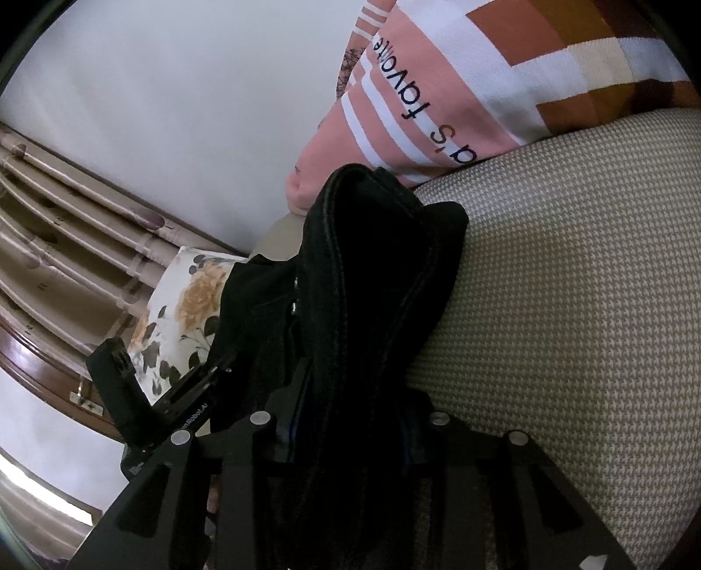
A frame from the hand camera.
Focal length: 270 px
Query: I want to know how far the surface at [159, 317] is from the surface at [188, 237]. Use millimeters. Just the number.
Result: 411
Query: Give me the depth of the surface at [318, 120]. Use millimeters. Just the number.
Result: 405
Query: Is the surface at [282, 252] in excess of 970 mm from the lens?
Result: no
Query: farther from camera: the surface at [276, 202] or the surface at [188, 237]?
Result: surface at [188, 237]
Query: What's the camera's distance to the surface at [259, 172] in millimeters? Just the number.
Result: 580
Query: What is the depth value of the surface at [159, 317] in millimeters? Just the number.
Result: 629
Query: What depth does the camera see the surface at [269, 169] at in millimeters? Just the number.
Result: 565
